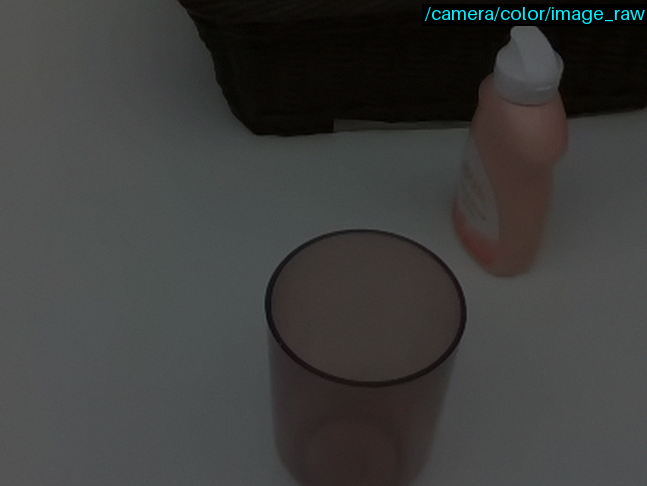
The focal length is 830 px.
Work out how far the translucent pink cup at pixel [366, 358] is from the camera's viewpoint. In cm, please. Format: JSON {"answer_cm": 36.2}
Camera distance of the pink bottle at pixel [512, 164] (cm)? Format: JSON {"answer_cm": 39.4}
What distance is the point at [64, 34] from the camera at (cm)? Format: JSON {"answer_cm": 55.2}
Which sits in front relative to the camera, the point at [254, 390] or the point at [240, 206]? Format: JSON {"answer": "point at [254, 390]"}
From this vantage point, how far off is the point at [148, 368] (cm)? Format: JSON {"answer_cm": 40.2}
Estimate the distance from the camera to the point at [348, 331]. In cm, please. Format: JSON {"answer_cm": 35.7}
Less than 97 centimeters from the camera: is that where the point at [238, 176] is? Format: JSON {"answer": true}
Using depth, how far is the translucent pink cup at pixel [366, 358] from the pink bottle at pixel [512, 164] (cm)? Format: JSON {"answer_cm": 11.7}
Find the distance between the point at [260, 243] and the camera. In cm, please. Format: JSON {"answer_cm": 45.2}
